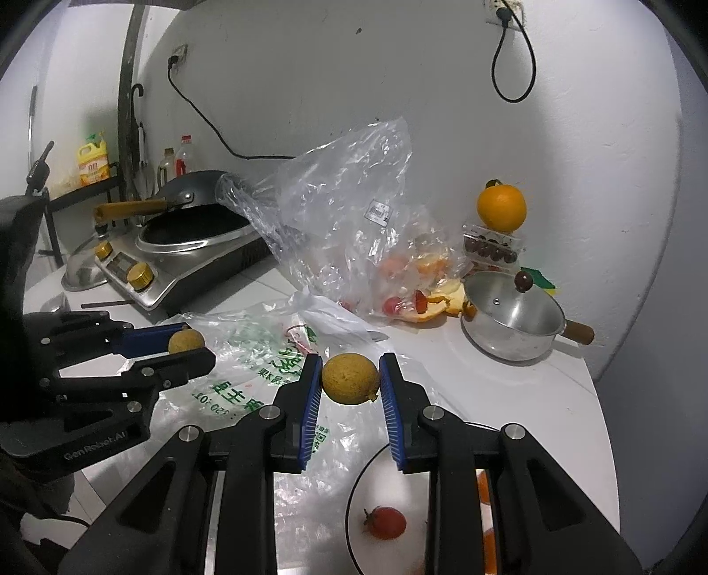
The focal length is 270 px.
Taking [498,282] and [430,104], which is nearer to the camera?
[498,282]

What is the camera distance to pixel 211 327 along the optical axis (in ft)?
1.008

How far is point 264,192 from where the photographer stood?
49.2 cm

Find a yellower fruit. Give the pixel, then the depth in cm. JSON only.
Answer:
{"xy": [349, 376], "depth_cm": 10.5}

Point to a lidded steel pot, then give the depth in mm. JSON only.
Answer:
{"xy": [513, 314], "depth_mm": 360}

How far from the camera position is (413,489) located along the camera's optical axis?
0.574ft

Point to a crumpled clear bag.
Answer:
(336,207)

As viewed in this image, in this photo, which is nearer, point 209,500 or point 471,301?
point 209,500

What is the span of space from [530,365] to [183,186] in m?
0.690

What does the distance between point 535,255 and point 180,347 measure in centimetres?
66.1

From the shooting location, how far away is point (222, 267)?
1.333ft

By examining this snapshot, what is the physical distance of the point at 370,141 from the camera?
12.31 inches

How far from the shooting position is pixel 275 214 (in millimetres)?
450

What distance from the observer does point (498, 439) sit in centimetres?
6.3

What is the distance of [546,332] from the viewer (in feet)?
0.993

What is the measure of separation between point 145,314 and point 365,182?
0.394 meters

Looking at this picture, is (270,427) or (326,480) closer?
(270,427)

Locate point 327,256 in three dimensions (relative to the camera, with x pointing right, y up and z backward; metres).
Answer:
(-0.029, 0.043, -0.364)

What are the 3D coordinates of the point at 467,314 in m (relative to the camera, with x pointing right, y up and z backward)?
(0.163, -0.035, -0.354)

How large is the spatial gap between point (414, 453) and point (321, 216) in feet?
1.051
